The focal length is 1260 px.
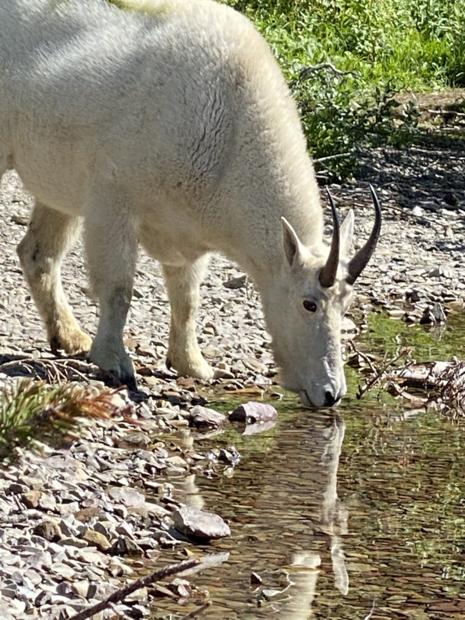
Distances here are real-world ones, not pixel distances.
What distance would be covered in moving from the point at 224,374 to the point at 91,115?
6.49 feet

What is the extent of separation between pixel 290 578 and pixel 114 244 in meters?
3.07

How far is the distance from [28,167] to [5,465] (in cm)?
585

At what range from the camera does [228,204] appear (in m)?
7.16

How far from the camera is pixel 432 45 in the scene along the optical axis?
67.4 feet

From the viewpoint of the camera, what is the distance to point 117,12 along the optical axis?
7602 millimetres

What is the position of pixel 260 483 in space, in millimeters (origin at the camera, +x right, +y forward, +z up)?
(134, 6090, -841)

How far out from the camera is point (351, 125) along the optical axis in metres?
14.9

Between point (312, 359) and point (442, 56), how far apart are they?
1461 centimetres

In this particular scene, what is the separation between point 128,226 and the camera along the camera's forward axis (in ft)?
24.1

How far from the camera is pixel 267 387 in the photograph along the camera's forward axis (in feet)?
26.9

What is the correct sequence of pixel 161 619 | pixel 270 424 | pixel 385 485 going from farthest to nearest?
pixel 270 424, pixel 385 485, pixel 161 619

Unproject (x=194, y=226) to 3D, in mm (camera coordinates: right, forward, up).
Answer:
(-220, 7309, 484)

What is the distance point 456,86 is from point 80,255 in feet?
35.1

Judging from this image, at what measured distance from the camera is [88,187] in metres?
7.44

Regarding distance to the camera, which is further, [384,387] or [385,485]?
[384,387]

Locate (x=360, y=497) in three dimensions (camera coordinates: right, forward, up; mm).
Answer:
(604, 5926, -887)

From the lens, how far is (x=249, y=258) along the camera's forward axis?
7.30 m

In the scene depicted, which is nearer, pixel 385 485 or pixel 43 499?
pixel 43 499

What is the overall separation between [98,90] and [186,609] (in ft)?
12.7

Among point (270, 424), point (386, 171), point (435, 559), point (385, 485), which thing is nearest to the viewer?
point (435, 559)

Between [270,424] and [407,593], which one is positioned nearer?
[407,593]

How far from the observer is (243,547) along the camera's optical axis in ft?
16.8
